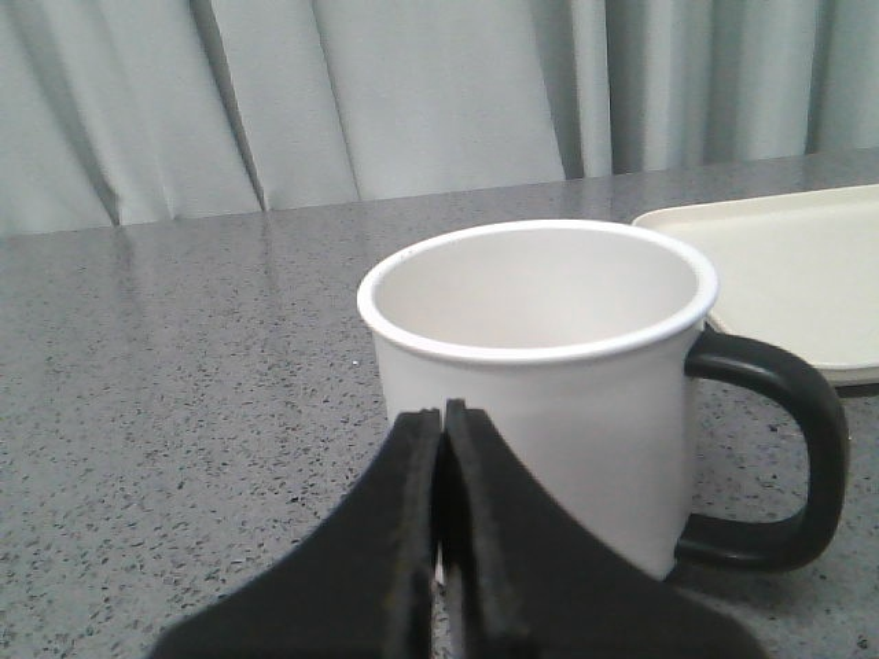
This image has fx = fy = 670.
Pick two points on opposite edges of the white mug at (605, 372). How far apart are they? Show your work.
Real span ≈ 13.2 cm
Opposite edges: (401, 250), (840, 512)
Span in pixels = √((840 − 401)² + (512 − 250)²) = 511 px
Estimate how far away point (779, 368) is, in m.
0.147
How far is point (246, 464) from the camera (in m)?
0.263
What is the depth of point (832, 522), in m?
0.154
